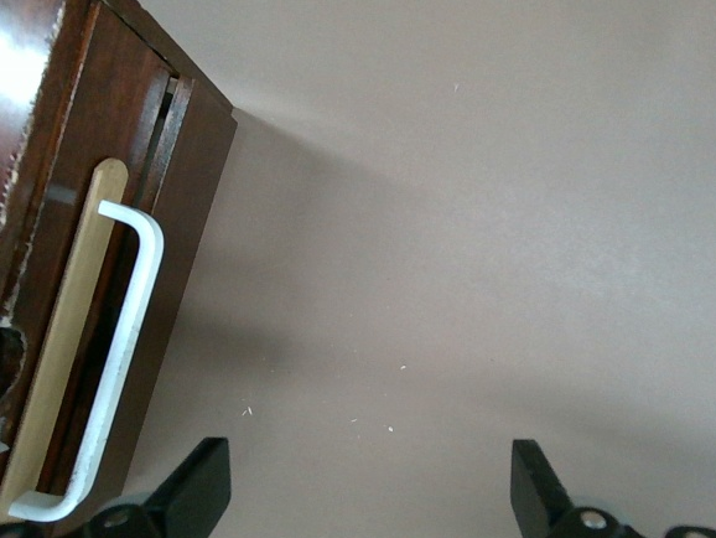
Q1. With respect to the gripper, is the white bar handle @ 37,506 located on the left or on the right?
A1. Left, no doubt.

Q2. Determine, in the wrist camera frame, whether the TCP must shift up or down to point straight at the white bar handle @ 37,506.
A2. Shift down.

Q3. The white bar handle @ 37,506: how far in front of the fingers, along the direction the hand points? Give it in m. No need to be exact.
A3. Looks like 0.07 m.

